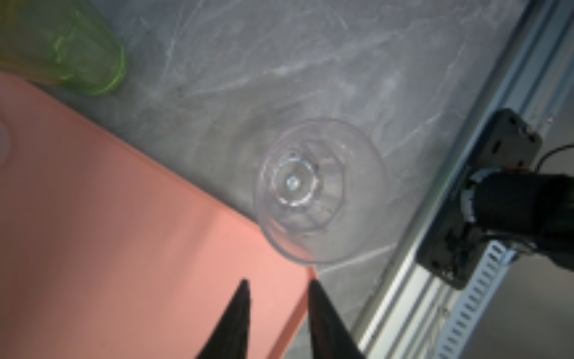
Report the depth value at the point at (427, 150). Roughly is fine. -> ~23 cm
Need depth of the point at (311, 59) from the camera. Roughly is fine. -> ~21 cm
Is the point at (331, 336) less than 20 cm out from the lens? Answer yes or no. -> Yes
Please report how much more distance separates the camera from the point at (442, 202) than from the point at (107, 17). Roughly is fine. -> ~6 cm
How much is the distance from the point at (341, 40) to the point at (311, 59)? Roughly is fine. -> ~4 cm
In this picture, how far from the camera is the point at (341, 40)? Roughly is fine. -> ~21 cm
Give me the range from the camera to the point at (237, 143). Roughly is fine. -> ~20 cm
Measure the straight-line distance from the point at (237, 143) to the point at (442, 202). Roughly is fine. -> ~24 cm
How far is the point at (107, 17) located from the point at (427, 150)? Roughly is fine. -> ~34 cm
